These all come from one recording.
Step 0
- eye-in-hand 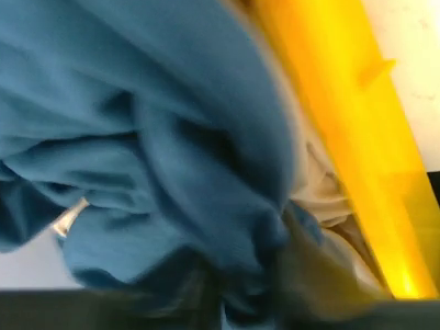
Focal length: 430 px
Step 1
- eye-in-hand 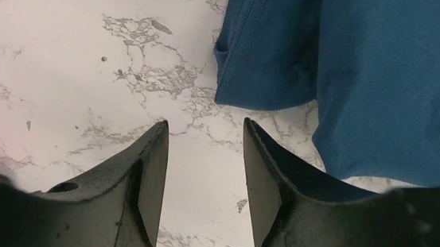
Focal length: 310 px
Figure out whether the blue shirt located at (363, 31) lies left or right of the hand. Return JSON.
{"value": "right"}
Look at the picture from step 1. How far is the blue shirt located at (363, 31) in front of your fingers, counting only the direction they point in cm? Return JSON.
{"value_cm": 2.7}
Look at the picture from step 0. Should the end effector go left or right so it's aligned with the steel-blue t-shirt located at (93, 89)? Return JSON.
{"value": "left"}
